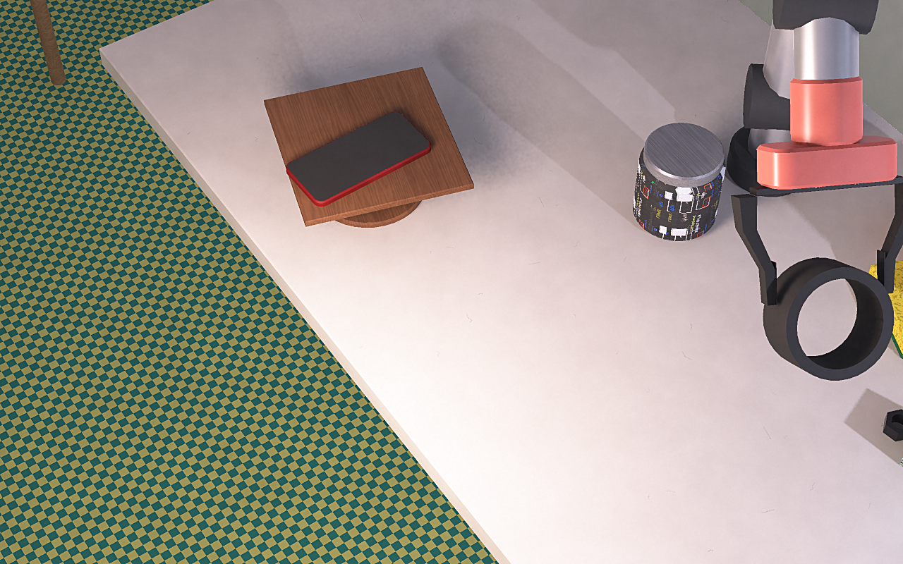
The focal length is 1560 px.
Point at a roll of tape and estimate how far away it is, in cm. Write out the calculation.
Location: (862, 335)
Edge pixels: (777, 293), (886, 346)
Apparent size = √((886 - 777)² + (346 - 293)²) = 121 px
True size ≈ 10.1 cm
Depth = focal length × true size / apparent size = 1560 × 10.1 / 121 = 130.2 cm
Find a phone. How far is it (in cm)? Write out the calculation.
Location: (358, 158)
Edge pixels: (299, 187), (417, 129)
Apparent size = √((417 - 299)² + (187 - 129)²) = 131 px
True size ≈ 14.4 cm
Depth = focal length × true size / apparent size = 1560 × 14.4 / 131 = 171.5 cm
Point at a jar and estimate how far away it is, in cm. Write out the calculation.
Location: (679, 182)
Edge pixels: (669, 240), (689, 123)
Apparent size = √((689 - 669)² + (240 - 123)²) = 119 px
True size ≈ 12.3 cm
Depth = focal length × true size / apparent size = 1560 × 12.3 / 119 = 161.2 cm
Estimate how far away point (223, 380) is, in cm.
253.8
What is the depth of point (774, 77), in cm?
158.4
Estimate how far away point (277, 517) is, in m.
2.375
